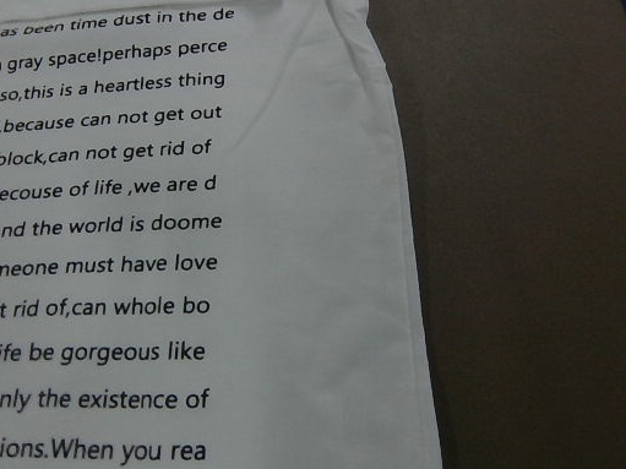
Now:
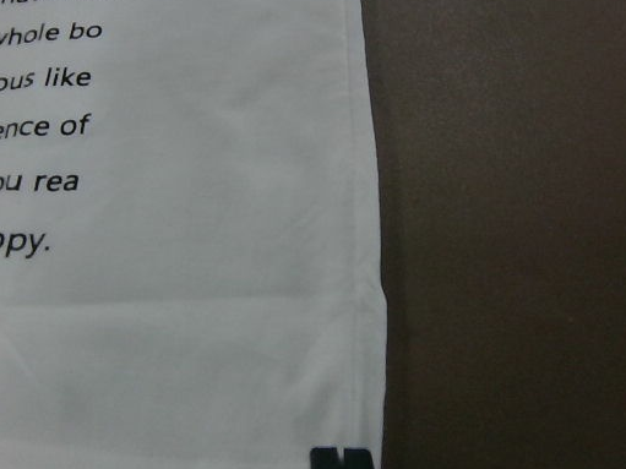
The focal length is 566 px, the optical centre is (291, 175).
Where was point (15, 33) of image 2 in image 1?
[137, 303]
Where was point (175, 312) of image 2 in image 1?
out of view
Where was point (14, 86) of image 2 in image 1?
[142, 356]
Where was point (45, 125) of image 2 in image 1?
[174, 398]
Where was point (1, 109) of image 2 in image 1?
[135, 378]
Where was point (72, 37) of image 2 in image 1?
[186, 311]
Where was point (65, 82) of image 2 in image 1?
[184, 356]
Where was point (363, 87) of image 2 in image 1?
[425, 378]
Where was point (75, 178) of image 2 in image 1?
[202, 448]
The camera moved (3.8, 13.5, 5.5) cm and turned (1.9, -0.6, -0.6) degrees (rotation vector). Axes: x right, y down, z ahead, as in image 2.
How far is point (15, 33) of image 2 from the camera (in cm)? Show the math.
In image 1: (137, 303)
Lens distortion: small
Corrected for the turn = (137, 303) rotated by (-1.9, 0.6, 0.6) degrees = (141, 321)
Disparity in y = 321 - 33 = 288 px
Pixels from centre = 321 - 175 = 146 px
Depth = (focal length · move down - pixels from centre · move ahead) / disparity = (566 · 13.5 - 146 · 5.5) / 288 = (7641 - 803) / 288 = 6838 / 288 = 23.7 cm
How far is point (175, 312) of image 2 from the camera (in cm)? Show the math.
In image 1: out of view, so can't triangulate
Estimated depth ≈ 17.8 cm
